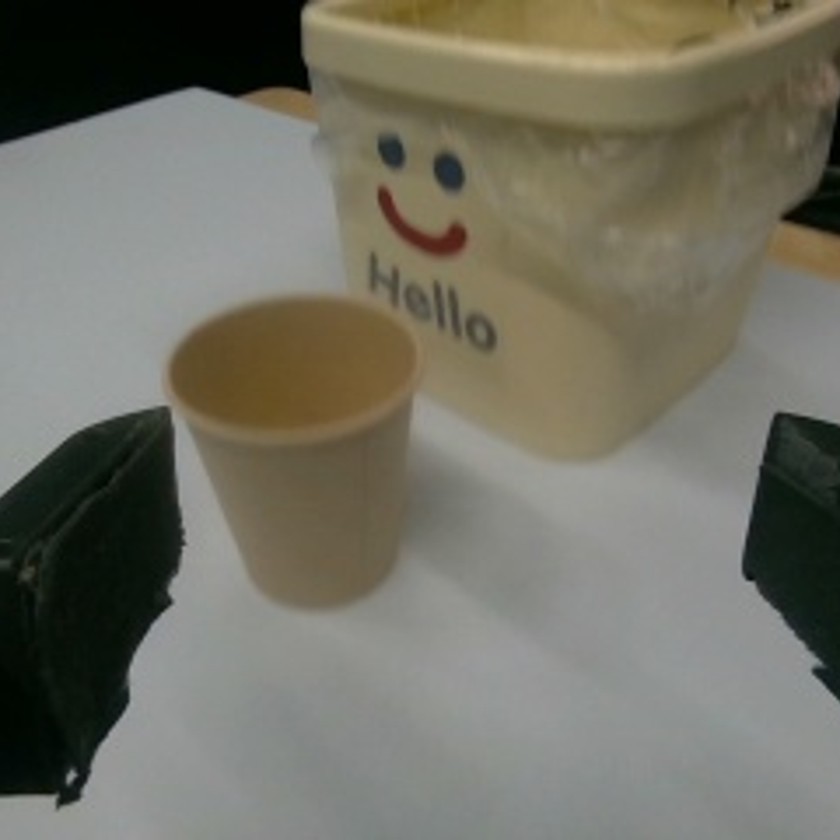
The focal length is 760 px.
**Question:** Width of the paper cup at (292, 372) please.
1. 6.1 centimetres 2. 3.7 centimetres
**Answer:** 1

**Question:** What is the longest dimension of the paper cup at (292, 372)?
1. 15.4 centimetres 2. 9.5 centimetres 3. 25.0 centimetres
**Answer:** 2

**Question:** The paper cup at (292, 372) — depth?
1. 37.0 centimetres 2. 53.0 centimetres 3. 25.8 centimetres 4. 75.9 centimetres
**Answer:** 3

